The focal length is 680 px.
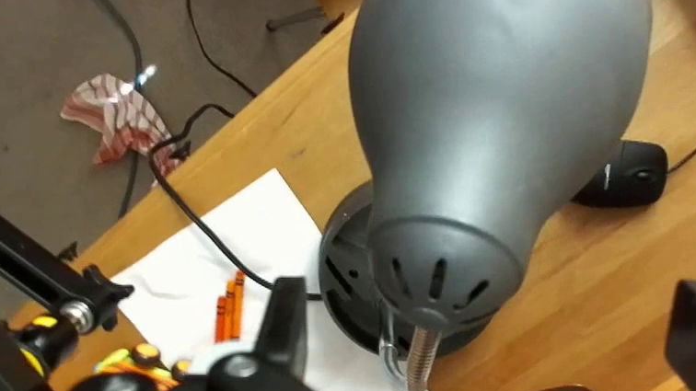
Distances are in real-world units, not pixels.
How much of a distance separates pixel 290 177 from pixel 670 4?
1.181 feet

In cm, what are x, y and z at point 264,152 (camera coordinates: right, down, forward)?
(-7.7, -4.0, 62.7)

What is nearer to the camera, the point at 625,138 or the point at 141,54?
the point at 625,138

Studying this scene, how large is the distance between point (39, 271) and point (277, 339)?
321 millimetres

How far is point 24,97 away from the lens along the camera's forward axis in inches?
54.48

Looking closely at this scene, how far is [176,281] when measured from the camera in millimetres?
658

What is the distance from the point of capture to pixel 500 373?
653 millimetres

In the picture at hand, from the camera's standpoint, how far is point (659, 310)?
0.626 m

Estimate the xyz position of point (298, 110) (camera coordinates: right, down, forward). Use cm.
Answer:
(-4.5, -7.6, 61.7)

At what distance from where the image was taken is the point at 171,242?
0.651m

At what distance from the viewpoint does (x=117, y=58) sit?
135.5cm

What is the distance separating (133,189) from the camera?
140.3cm

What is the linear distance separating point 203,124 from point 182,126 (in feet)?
0.143

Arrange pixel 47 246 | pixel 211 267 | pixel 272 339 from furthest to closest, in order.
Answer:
pixel 47 246
pixel 211 267
pixel 272 339

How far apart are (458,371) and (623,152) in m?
0.259

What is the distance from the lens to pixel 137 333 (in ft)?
2.208

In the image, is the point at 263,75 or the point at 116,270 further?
the point at 263,75

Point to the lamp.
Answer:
(500, 51)
